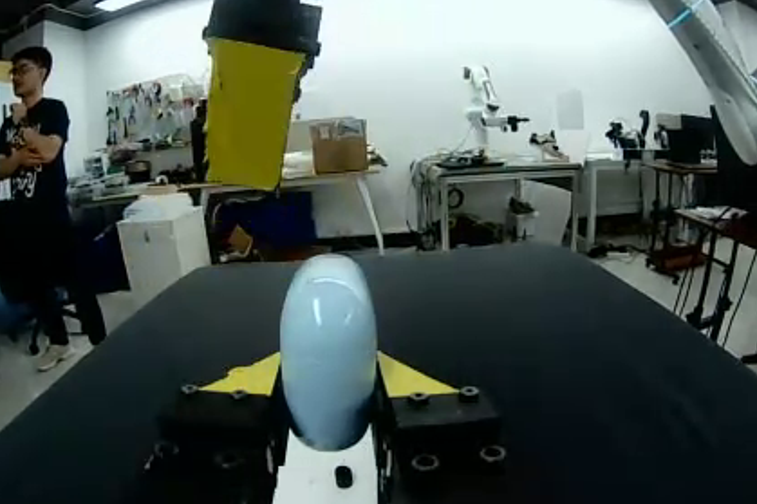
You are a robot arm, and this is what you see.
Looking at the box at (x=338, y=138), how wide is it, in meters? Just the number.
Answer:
0.333
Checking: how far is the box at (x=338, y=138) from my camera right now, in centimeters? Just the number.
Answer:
238.8
